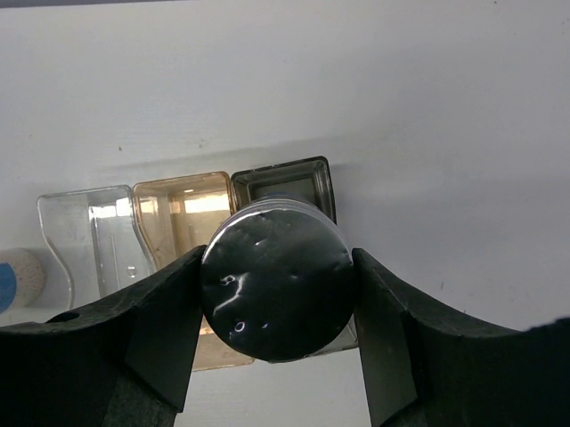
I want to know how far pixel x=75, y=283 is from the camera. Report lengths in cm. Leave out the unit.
34.6
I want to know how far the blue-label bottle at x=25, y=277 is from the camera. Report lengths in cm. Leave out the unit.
32.1
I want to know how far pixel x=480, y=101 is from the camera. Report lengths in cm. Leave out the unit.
34.4
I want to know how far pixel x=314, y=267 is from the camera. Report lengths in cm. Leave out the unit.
12.2
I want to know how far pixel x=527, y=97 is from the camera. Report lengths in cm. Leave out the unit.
34.4
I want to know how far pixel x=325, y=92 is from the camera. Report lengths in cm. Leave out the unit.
34.3
